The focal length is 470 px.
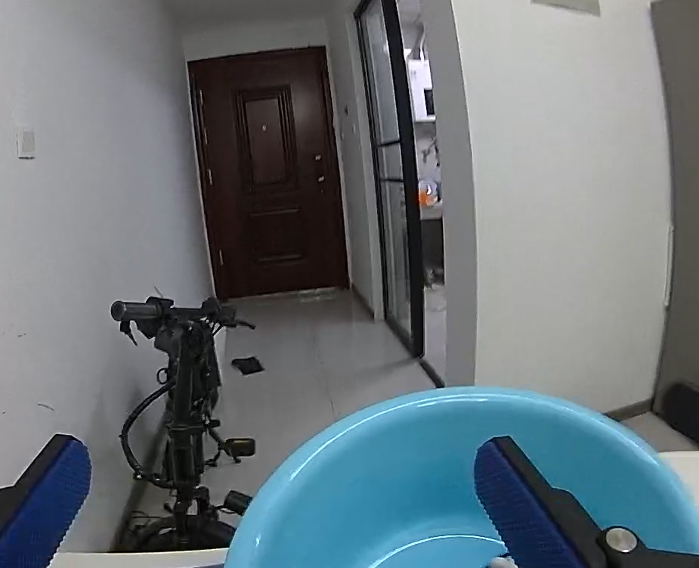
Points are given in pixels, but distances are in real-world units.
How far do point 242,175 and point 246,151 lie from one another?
208mm

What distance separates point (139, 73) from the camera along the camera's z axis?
6.830 ft

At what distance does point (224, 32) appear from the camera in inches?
137.34

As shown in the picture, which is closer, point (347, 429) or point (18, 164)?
point (347, 429)

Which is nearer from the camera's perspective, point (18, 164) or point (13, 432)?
point (13, 432)

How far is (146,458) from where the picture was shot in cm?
162.6

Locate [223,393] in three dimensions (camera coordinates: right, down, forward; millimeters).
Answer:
(-660, 581, 2345)

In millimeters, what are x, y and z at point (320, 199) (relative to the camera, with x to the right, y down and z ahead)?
(-249, -740, 4016)

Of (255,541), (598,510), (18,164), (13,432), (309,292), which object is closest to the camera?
(255,541)

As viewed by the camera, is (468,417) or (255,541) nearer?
(255,541)

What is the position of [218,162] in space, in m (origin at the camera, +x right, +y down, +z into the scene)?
(-1.110, -1.054, 3.798)

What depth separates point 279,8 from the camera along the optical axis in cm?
326.9

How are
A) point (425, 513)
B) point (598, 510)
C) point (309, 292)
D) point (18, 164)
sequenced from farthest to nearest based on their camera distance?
point (309, 292), point (18, 164), point (425, 513), point (598, 510)

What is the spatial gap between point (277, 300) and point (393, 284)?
134.5cm

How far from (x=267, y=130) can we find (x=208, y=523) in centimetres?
344.1

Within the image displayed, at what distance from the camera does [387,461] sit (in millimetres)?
318

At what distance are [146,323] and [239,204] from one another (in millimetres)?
3246

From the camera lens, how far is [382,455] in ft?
1.04

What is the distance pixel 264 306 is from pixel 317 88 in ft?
6.36

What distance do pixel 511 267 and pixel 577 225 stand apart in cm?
30.9

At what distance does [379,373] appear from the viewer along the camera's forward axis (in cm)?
250.1

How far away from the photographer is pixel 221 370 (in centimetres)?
263.4

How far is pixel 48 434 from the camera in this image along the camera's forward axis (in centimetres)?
93.7
